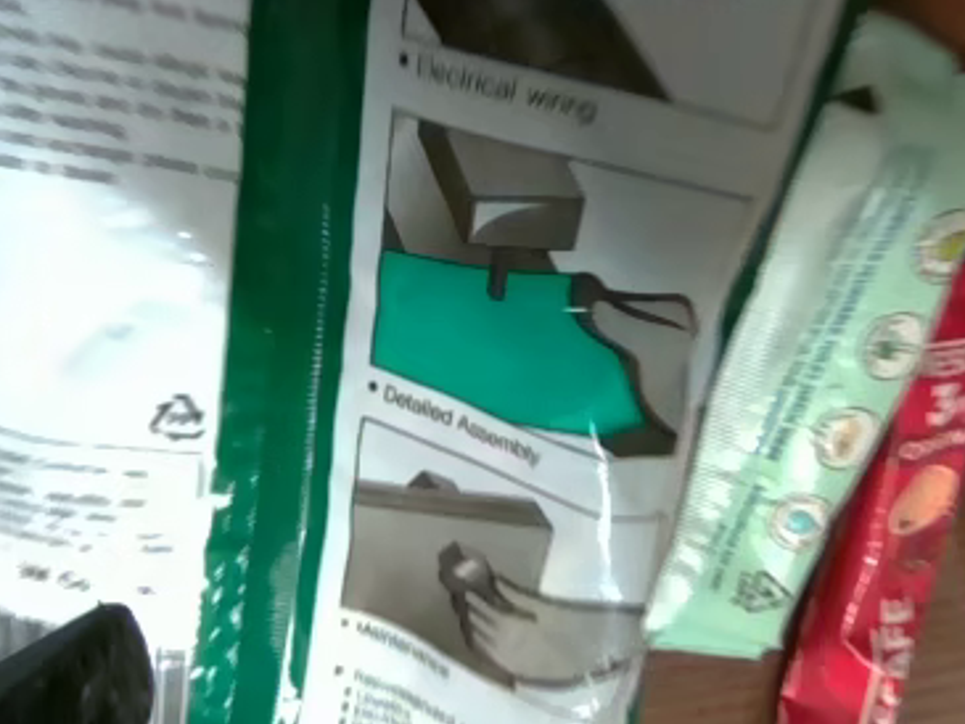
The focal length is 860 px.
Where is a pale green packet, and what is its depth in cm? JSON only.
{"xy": [916, 165], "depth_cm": 13.6}
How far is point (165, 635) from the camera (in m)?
0.145
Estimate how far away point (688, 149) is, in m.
0.111
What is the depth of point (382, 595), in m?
0.138
